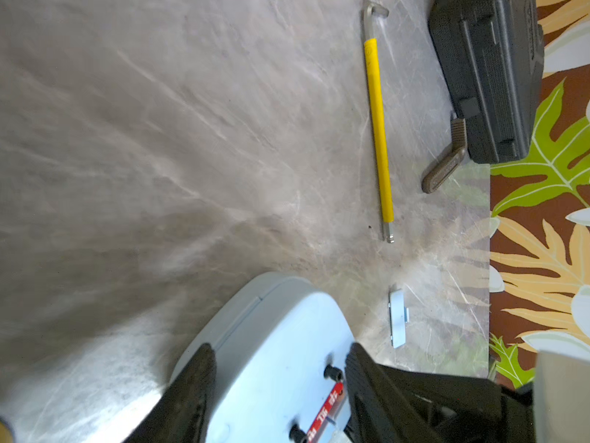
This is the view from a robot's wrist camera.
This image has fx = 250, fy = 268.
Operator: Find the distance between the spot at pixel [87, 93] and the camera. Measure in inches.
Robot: It's 3.5 in away.
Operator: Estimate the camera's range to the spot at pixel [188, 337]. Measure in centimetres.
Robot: 11.9 cm or so.
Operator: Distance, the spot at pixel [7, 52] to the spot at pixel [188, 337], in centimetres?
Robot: 12.1 cm
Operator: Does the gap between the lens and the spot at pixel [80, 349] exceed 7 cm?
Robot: yes
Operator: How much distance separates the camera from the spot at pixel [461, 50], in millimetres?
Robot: It's roughly 277 mm from the lens.
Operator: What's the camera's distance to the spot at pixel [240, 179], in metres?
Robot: 0.134 m or so.
